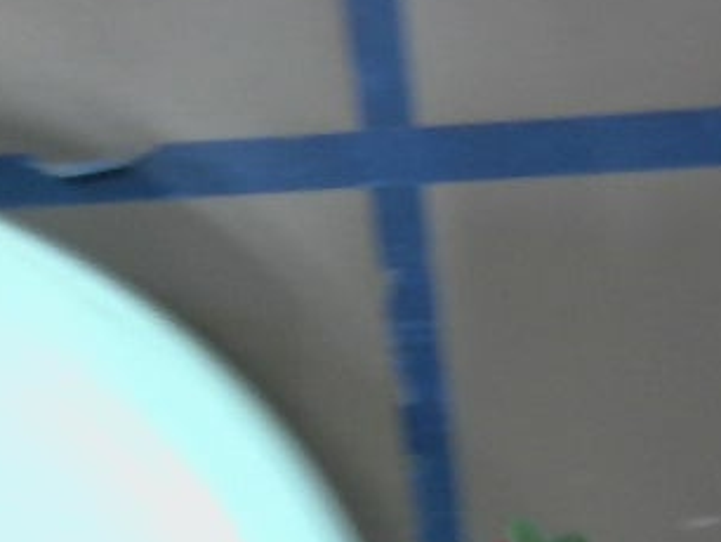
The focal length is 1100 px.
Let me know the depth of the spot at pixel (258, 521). 20.6cm
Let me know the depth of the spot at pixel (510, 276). 19.3cm
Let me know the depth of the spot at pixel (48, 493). 21.8cm
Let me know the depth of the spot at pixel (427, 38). 18.3cm
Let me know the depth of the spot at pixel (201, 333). 20.6cm
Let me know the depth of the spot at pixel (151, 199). 20.0cm
